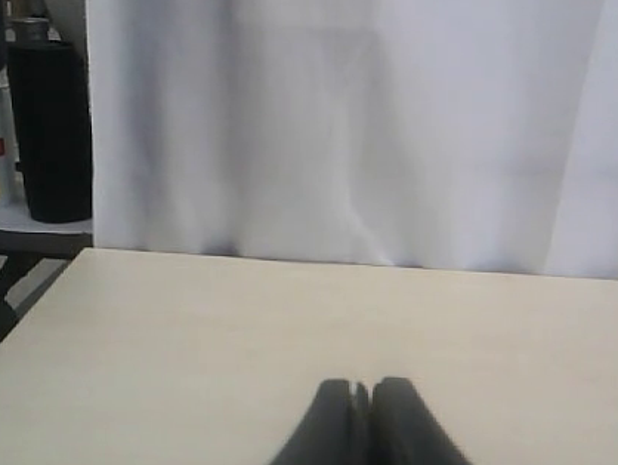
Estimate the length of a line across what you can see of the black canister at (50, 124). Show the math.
Physical size ≈ 20.1 cm
Edges: (45, 42), (57, 222)
Size in pixels = √((57 − 45)² + (222 − 42)²) = 180 px
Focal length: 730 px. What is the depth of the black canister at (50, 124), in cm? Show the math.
Distance from the camera = focal length × physical size / size in pixels = 730 × 20.1 / 180 = 81.5 cm
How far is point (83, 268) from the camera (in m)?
0.65
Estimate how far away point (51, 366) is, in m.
0.51
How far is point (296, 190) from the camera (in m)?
0.66
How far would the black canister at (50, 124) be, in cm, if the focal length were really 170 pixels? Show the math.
Distance from the camera = focal length × physical size / size in pixels = 170 × 20.1 / 180 = 19.0 cm
